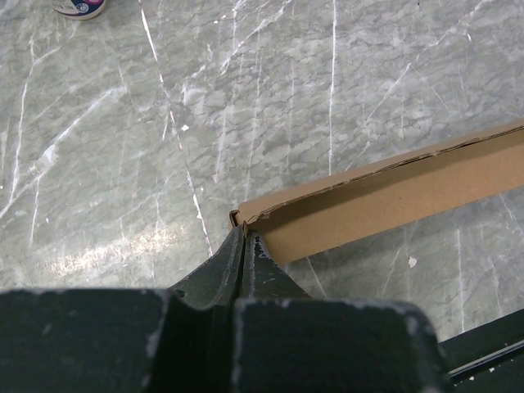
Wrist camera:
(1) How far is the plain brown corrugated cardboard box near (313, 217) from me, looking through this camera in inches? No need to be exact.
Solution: 6 inches.
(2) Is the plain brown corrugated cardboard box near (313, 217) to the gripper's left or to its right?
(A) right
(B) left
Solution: A
